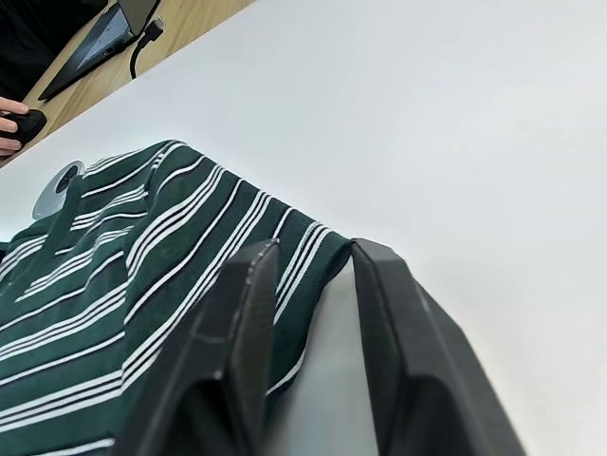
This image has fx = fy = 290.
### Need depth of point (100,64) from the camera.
It's 43.5 cm away.

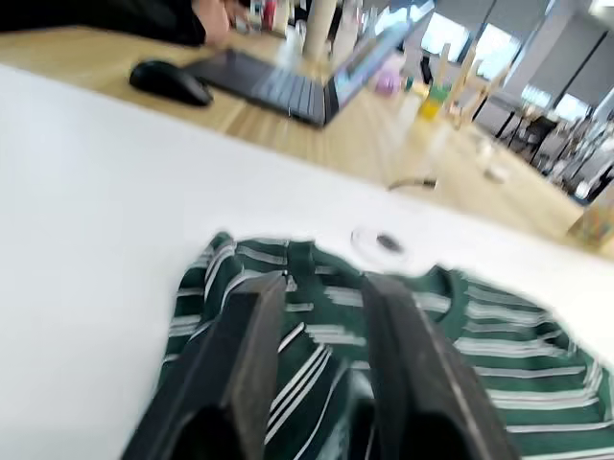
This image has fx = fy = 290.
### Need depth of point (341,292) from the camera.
It's 18.6 cm away.

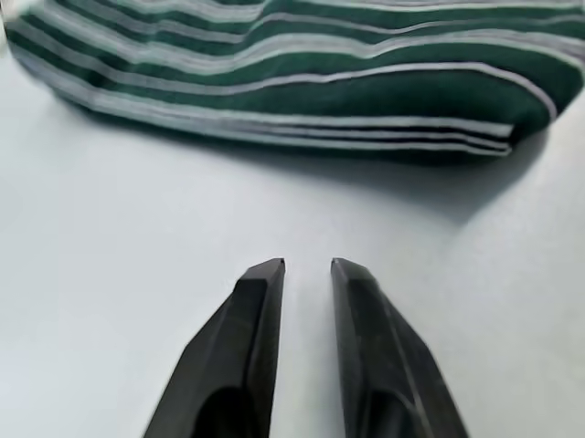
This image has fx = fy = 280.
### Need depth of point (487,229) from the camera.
It's 10.6 cm away.

